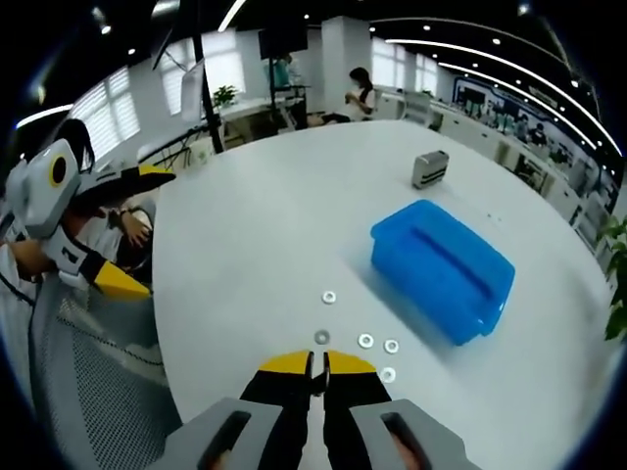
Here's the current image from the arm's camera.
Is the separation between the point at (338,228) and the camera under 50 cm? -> yes
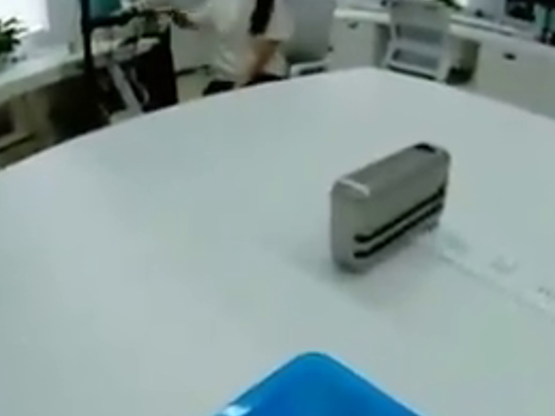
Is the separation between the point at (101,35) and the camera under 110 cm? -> no
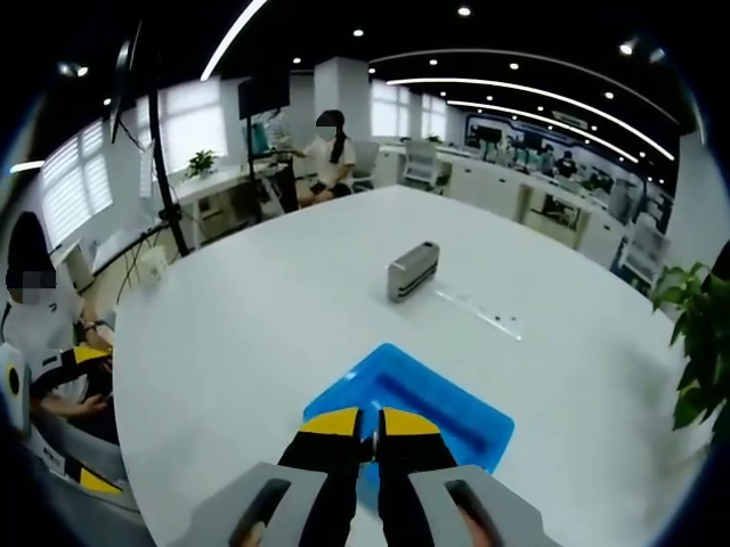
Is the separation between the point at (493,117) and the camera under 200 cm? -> no
